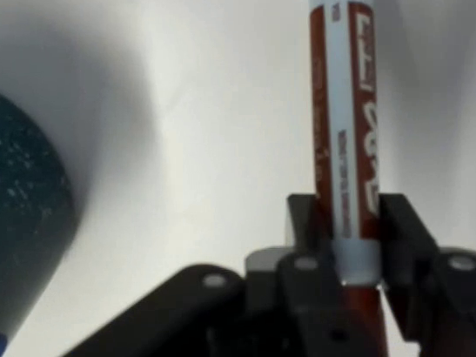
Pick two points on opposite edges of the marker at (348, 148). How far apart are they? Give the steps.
Actual size: about 1.7 cm
Opposite edges: (314, 150), (377, 147)
Apparent size = sqrt((377 - 314)^2 + (150 - 147)^2) = 63 px
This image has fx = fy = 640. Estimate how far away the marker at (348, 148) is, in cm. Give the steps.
Depth = focal length * actual size / apparent size = 640 * 1.7 / 63 = 17.3 cm
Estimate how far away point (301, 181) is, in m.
0.223
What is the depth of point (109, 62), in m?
0.212
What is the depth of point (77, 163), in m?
0.229
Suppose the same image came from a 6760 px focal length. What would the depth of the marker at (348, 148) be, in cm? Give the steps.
Depth = focal length * actual size / apparent size = 6760 * 1.7 / 63 = 182.4 cm
